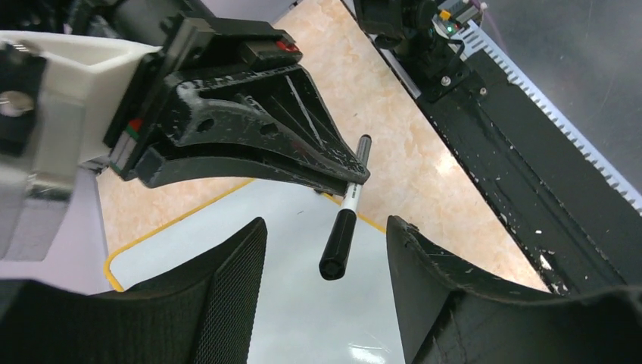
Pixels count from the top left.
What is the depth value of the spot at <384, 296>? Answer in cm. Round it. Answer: 36 centimeters.
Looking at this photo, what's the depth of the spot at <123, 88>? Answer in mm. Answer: Looks like 118 millimeters.
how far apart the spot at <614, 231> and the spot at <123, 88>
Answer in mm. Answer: Just about 464 millimeters.
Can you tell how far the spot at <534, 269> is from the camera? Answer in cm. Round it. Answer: Around 38 centimeters.
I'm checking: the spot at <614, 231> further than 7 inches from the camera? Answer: Yes.
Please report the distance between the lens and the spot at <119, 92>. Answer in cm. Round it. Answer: 12 centimeters from the camera.
